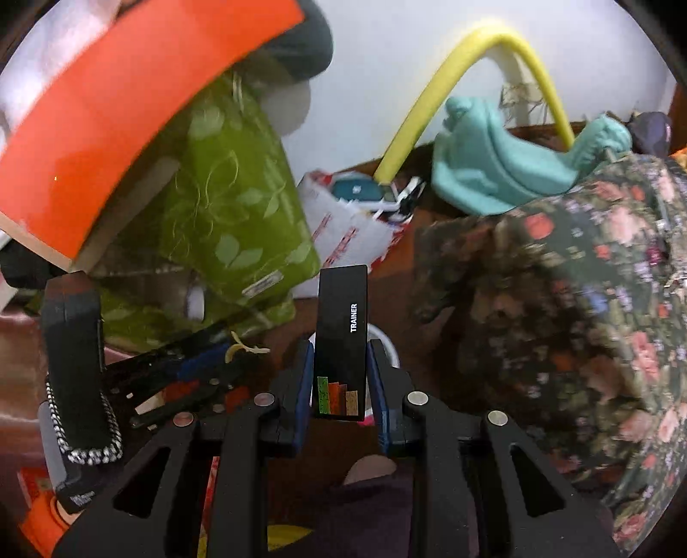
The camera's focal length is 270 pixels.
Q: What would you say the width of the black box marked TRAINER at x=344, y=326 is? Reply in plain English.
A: roughly 2.3 cm
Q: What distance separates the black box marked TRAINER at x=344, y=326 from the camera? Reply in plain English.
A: 12.0 cm or so.
